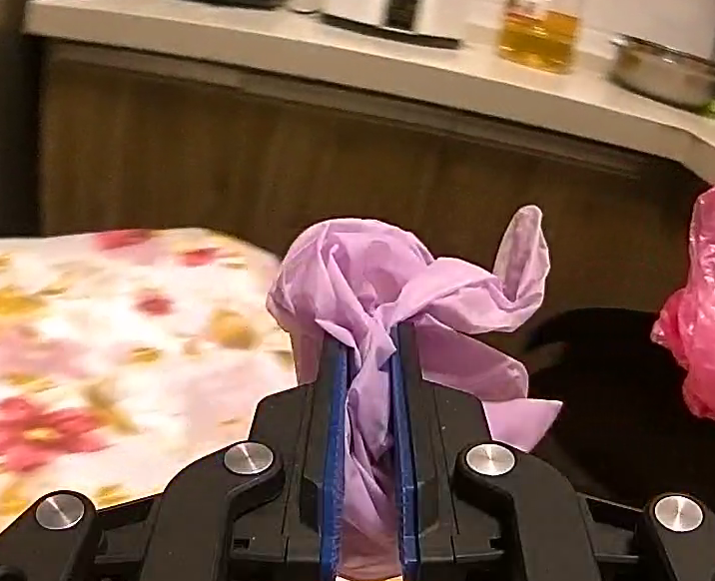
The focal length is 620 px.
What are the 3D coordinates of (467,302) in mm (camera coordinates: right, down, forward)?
(24, 3, 130)

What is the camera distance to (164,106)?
80.9 cm

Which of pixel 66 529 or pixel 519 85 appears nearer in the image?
pixel 66 529

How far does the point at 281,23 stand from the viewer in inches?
34.08

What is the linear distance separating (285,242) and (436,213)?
227 millimetres

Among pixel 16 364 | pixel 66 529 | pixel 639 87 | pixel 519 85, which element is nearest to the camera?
pixel 66 529

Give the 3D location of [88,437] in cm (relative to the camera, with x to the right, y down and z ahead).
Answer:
(-14.8, 8.6, 31.0)

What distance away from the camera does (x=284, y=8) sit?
1.112 meters

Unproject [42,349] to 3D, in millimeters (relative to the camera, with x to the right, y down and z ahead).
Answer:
(-206, 45, 362)

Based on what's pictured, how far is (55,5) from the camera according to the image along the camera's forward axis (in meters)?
0.726

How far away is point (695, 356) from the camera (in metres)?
0.187

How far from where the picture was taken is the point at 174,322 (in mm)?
438

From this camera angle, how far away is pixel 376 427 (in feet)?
0.372

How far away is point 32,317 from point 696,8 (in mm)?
1464

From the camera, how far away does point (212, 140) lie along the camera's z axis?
828mm

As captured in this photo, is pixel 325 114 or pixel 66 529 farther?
pixel 325 114

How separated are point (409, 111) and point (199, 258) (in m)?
0.412

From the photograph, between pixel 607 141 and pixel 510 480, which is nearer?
pixel 510 480

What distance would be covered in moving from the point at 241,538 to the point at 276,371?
1.094 feet

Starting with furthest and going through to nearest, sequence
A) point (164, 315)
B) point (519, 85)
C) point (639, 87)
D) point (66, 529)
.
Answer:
point (639, 87) > point (519, 85) > point (164, 315) > point (66, 529)

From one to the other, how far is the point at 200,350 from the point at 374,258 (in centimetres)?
30.9

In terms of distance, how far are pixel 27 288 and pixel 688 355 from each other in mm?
440

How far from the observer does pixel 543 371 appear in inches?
16.13
